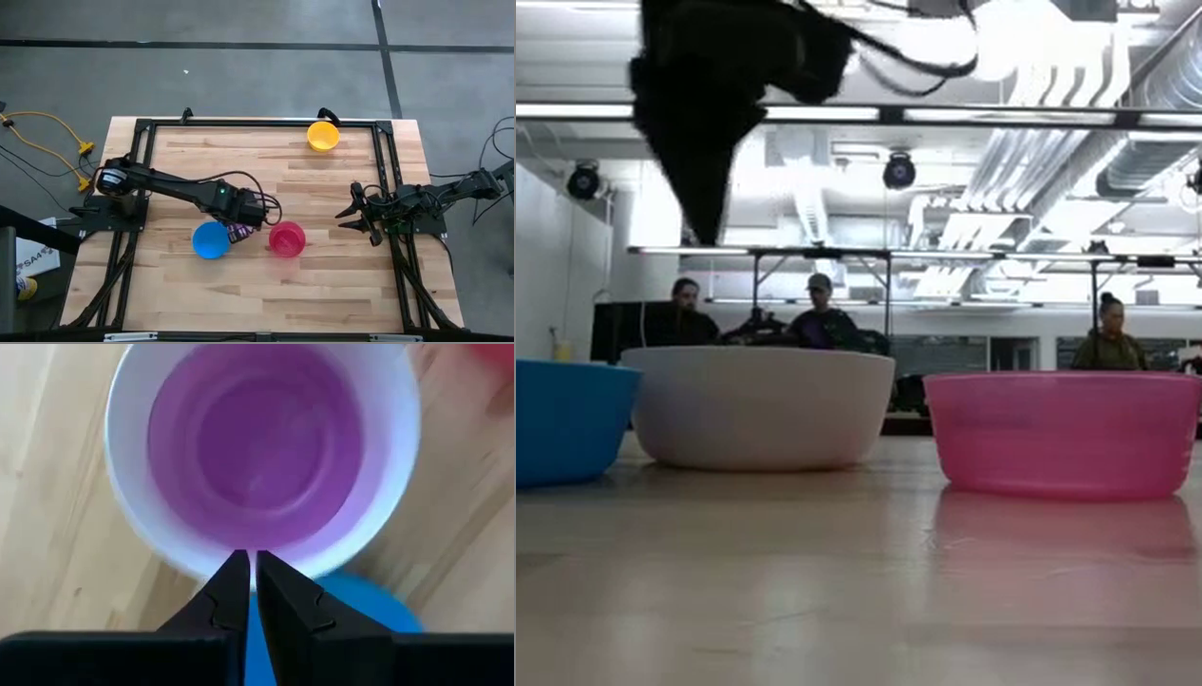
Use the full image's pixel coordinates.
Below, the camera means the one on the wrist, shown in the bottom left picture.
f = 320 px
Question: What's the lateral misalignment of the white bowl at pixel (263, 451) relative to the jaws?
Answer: 1.8 cm to the right to line up with the white bowl at pixel (263, 451).

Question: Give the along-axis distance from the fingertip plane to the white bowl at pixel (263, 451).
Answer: I'd say 12.2 cm.

